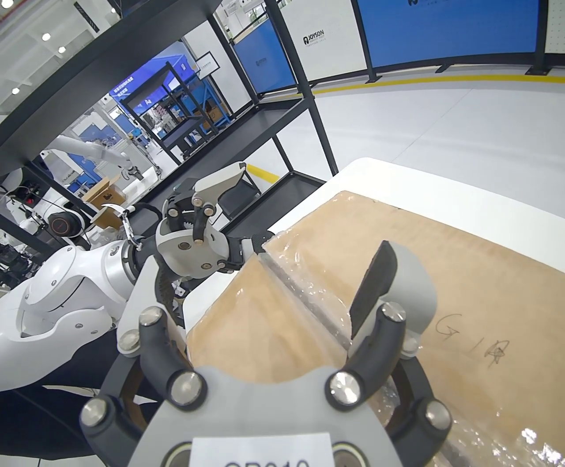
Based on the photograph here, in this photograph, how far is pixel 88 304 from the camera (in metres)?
0.22

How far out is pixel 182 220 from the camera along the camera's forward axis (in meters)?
0.21

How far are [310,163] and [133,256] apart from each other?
68.20 inches

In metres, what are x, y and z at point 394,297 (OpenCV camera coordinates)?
(0.043, 0.024, 0.078)

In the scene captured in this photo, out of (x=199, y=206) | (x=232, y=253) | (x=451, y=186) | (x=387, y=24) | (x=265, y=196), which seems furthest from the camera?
(x=387, y=24)

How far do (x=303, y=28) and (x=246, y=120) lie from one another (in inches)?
102.47

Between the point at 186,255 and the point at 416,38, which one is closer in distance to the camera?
the point at 186,255

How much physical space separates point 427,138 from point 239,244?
164.9cm

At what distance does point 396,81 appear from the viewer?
206.3cm

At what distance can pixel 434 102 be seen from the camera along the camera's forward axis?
61.57 inches

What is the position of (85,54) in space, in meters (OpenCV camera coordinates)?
(-0.356, -0.334, 0.356)

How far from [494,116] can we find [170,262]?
6.271 ft

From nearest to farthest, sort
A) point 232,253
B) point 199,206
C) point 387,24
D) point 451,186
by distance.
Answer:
point 199,206 < point 232,253 < point 451,186 < point 387,24

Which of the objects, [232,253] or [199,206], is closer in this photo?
[199,206]

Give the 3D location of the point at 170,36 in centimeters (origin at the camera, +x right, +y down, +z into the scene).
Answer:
(-30.0, -55.0, 55.6)

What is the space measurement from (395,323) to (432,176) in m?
0.45

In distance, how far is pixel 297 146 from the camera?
2.09 m

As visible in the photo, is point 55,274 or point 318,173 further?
point 318,173

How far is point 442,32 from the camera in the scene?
1511 millimetres

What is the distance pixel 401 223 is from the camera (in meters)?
0.19

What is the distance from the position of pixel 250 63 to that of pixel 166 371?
415.3cm

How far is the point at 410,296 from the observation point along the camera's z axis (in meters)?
0.08

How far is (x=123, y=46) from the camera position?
0.40 metres
